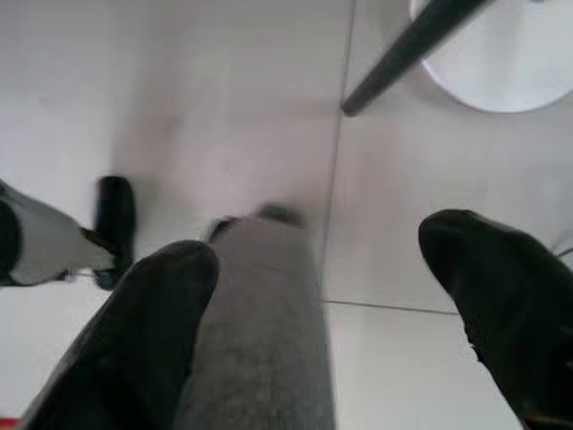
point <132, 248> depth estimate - 0.572 m
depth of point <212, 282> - 0.100 m
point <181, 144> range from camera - 0.569 m
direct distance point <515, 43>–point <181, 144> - 0.528 m
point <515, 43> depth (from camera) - 0.527 m
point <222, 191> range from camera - 0.577 m
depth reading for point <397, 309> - 0.615 m
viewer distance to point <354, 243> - 0.596 m
